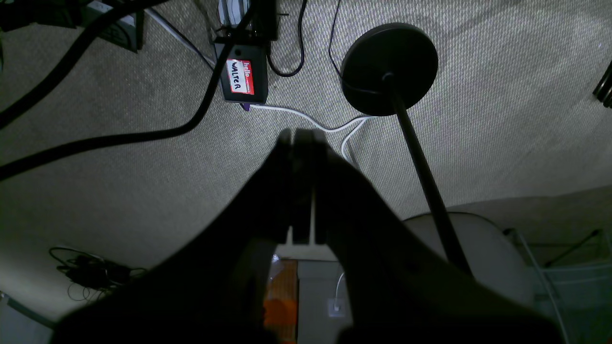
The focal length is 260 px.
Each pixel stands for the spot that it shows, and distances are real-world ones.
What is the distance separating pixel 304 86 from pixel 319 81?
29 millimetres

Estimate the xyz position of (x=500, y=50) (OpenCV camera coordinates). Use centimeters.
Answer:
(32.3, -20.3, 43.2)

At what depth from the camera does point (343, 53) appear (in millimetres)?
446

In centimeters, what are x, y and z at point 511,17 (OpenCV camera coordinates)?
(31.4, -23.7, 39.6)

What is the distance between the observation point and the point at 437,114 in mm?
519

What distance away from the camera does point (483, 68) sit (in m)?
0.454

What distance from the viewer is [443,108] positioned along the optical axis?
0.510 m

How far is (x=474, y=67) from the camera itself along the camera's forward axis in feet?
1.489

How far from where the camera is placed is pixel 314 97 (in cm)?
50.5

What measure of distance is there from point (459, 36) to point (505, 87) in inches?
5.82

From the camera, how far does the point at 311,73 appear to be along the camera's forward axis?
18.61 inches

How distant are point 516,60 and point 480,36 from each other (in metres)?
0.088

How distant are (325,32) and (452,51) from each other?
214mm

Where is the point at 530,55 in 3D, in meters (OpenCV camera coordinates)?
(0.377, -0.198, 0.437)

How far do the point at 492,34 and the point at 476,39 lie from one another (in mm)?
22

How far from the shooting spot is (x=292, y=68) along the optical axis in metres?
0.466

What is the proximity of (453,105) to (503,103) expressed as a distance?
0.095m

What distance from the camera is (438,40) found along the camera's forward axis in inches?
16.68
